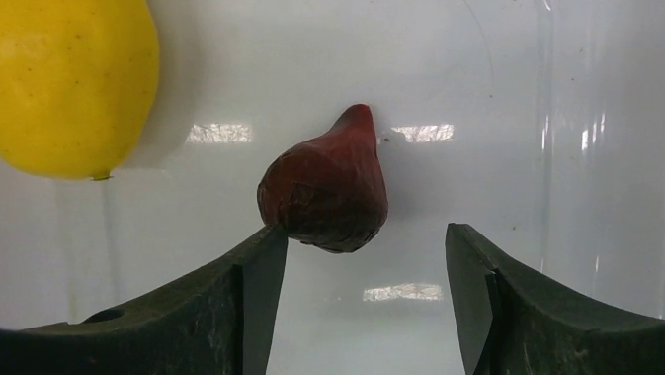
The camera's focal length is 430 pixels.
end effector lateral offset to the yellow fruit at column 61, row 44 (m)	left by 0.094
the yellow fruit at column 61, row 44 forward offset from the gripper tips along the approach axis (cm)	3.7
